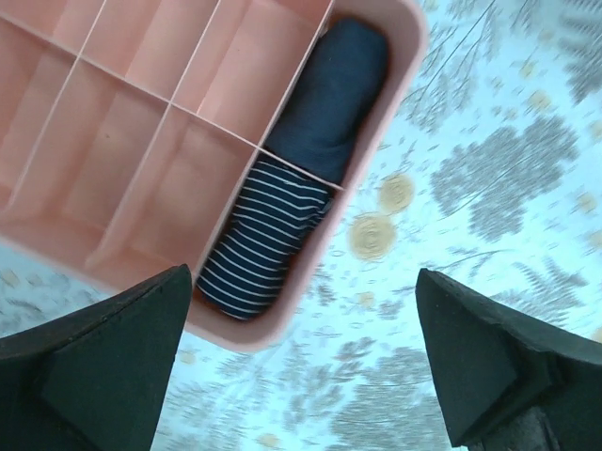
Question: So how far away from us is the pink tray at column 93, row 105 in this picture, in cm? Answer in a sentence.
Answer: The pink tray at column 93, row 105 is at a depth of 28.7 cm.

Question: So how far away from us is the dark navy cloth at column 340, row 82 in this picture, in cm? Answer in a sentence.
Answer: The dark navy cloth at column 340, row 82 is at a depth of 26.0 cm.

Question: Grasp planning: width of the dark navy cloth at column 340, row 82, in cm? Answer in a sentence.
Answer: The width across the dark navy cloth at column 340, row 82 works out to 5.1 cm.

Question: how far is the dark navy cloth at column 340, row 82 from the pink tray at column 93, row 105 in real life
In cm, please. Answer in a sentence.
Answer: The pink tray at column 93, row 105 and the dark navy cloth at column 340, row 82 are 17.6 cm apart.

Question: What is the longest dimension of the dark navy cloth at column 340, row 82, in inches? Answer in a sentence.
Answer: The true length of the dark navy cloth at column 340, row 82, not its pixel size, is 4.0 in.

